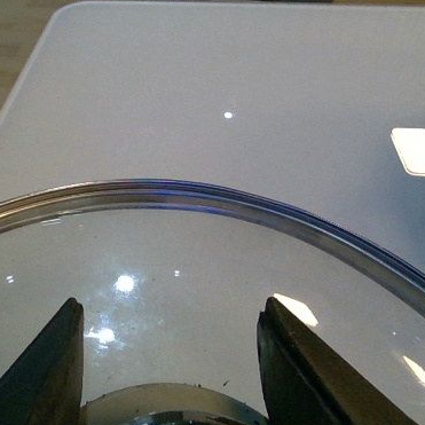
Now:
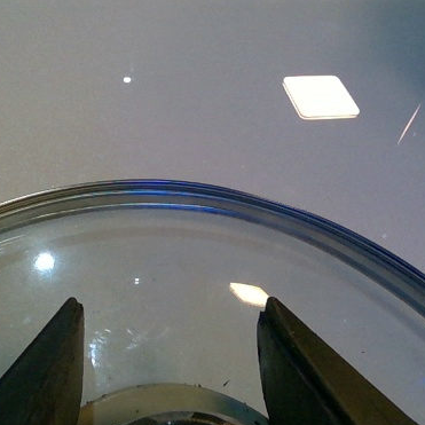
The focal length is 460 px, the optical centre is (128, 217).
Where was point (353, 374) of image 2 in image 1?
on the gripper
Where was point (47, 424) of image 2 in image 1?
on the gripper
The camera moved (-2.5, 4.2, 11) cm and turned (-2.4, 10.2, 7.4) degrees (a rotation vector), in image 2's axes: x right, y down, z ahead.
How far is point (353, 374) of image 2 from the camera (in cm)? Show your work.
In image 1: it moves with the camera, so can't triangulate
Depth by eye ≈ 7.5 cm
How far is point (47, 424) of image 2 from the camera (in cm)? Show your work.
In image 1: it moves with the camera, so can't triangulate
Depth by eye ≈ 7.1 cm
